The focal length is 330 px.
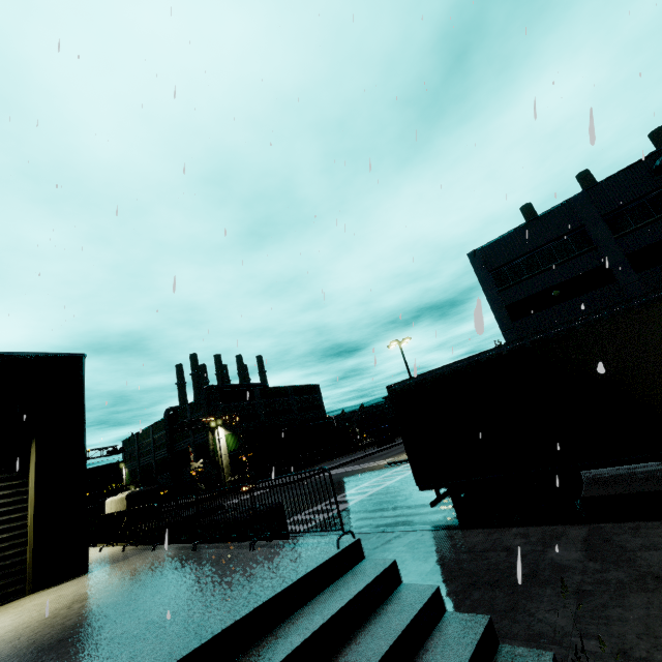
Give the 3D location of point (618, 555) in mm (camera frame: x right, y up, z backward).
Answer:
(4414, -3460, -5090)

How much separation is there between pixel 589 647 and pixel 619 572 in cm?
173

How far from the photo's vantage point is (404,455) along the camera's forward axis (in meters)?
29.0

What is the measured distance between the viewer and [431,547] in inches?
289

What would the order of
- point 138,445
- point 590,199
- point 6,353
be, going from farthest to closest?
point 138,445
point 590,199
point 6,353

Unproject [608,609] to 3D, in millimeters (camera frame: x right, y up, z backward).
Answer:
(3369, -3382, -4016)

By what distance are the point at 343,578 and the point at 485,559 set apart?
11.9ft

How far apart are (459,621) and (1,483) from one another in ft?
29.3

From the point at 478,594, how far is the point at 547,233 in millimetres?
27608

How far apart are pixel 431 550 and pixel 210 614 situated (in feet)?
17.9

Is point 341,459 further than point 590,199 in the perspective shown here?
Yes

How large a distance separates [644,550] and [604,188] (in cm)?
2714

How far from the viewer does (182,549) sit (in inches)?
275

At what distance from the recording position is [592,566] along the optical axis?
16.4ft

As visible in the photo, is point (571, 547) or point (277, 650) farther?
point (571, 547)

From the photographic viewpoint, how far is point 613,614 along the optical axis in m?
3.91

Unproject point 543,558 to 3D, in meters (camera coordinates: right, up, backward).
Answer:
(3.61, -3.86, -5.62)

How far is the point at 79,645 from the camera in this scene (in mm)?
3482

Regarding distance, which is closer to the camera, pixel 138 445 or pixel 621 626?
pixel 621 626

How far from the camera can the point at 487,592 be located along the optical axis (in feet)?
16.6

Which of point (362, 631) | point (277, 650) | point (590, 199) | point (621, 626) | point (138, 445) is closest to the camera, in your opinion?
point (277, 650)

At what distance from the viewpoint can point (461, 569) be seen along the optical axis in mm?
5996

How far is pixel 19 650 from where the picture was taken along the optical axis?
3.83m
